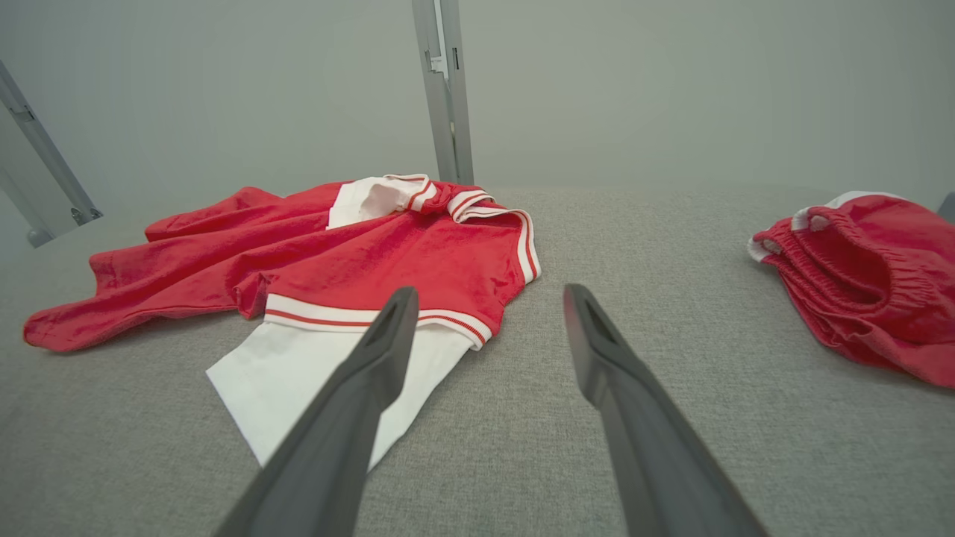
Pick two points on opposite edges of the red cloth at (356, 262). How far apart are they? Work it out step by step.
Physical size ≈ 36.7 cm
Opposite edges: (90, 265), (536, 260)
Size in the image = √((536 - 90)² + (265 - 260)²) = 446 px
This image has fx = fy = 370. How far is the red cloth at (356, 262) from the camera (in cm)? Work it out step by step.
Depth = focal length · physical size / size in the image = 370 · 36.7 / 446 = 30.4 cm
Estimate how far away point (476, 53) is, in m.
0.66
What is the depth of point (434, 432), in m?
0.19
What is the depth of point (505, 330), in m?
0.24
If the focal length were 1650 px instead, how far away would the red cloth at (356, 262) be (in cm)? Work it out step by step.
Depth = focal length · physical size / size in the image = 1650 · 36.7 / 446 = 135.8 cm
